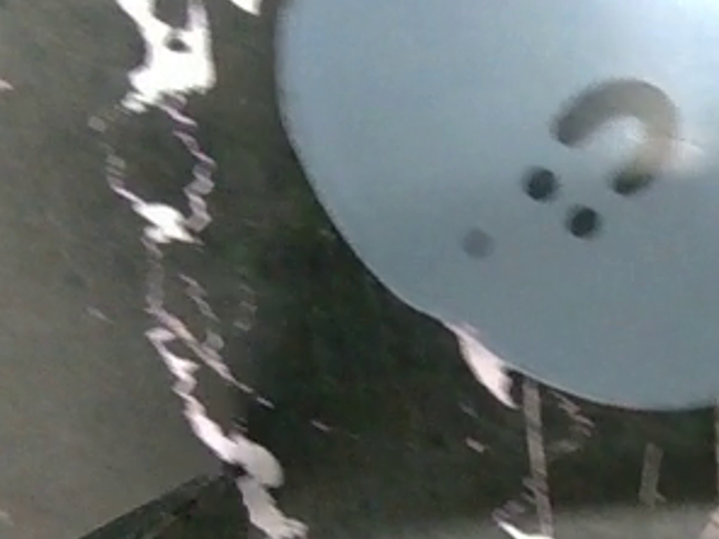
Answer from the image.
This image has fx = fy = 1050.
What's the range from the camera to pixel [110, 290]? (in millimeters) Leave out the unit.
145
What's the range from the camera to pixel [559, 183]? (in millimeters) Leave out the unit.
133
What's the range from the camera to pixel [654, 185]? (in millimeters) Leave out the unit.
131
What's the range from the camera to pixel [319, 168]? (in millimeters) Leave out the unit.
136
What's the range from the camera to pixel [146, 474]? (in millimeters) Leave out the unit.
155
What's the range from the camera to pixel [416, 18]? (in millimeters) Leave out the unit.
127
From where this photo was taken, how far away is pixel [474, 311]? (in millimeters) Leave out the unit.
141
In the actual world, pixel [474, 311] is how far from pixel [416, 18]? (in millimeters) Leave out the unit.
38
